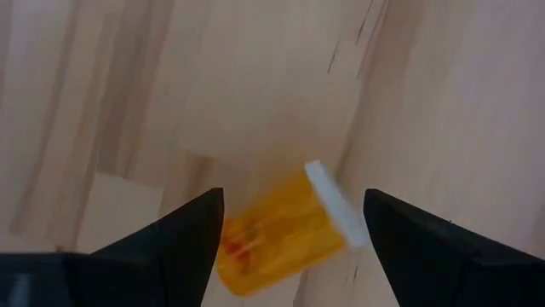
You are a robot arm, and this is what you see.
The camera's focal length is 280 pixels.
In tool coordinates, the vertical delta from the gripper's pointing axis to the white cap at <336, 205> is 2.5cm down.
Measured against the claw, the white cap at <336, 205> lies right.
